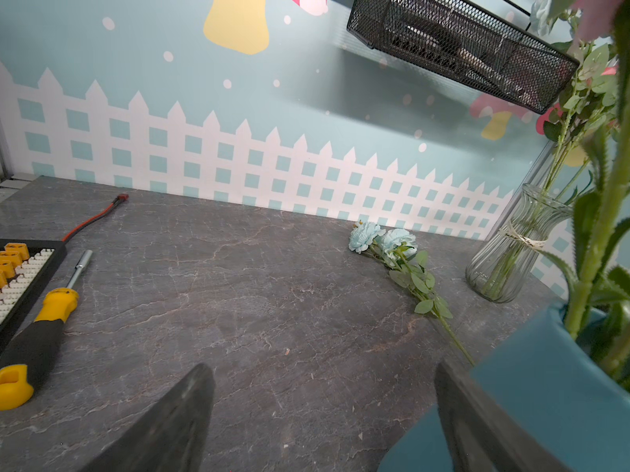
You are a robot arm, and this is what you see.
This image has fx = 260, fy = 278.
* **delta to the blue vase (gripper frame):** right: 0.11 m, down: 0.03 m and forward: 0.00 m
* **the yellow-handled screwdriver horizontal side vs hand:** left
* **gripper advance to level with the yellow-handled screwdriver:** 0.08 m
